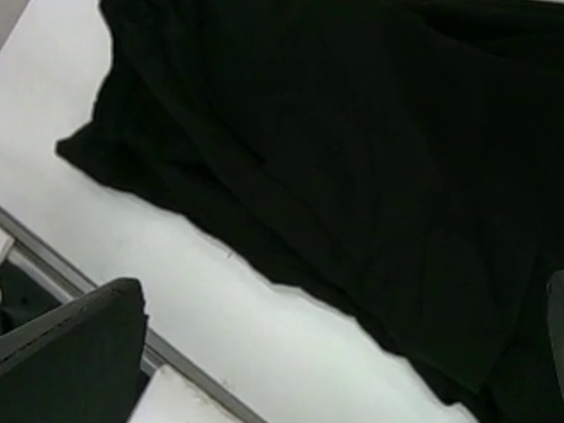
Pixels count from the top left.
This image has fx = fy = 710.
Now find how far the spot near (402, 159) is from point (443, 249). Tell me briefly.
Looks like 0.061 m.

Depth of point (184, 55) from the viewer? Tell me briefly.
Estimated at 0.497 m.

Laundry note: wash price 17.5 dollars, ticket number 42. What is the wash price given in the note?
The wash price is 17.5 dollars.

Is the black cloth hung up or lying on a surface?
Lying on a surface

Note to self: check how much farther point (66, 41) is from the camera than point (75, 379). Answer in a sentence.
Point (66, 41) is 0.562 m farther back.

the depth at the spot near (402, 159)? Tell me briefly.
Close to 0.412 m.

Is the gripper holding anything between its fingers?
No, nothing appears to be held between the gripper's fingers.

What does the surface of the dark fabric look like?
It is plain and black, with soft creases and folds.

